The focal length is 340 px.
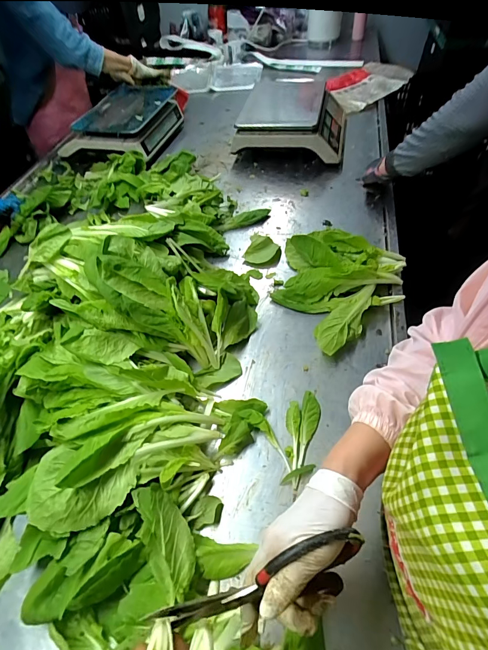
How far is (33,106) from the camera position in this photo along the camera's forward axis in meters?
1.23

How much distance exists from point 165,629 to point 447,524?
0.23 m

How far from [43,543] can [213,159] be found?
1.03 meters

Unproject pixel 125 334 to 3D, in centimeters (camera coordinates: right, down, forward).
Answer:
(-19.0, 1.5, 54.8)

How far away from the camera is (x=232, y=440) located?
19.75 inches

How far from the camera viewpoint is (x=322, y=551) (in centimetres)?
27.8

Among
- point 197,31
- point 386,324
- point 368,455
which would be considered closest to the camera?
point 368,455

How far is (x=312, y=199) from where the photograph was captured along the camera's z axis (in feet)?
2.89

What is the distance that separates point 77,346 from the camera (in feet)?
1.71

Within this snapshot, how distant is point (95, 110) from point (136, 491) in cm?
117.2

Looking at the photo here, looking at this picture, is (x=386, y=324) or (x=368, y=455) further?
(x=386, y=324)

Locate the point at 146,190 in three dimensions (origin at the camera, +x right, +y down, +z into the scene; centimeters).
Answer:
(-26.0, -36.1, 91.4)

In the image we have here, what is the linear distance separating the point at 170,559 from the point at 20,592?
214 mm

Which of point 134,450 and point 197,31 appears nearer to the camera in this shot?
point 134,450

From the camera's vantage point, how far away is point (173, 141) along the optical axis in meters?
1.16

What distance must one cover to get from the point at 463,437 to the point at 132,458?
0.38m

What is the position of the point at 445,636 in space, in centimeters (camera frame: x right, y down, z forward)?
(12.6, 19.4, 21.3)

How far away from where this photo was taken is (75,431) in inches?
17.17

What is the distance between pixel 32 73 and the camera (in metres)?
1.11

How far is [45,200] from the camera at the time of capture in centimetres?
88.5

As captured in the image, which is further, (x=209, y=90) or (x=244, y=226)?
(x=209, y=90)

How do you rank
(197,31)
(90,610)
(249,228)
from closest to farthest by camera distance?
(90,610)
(249,228)
(197,31)

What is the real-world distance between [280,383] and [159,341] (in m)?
0.21
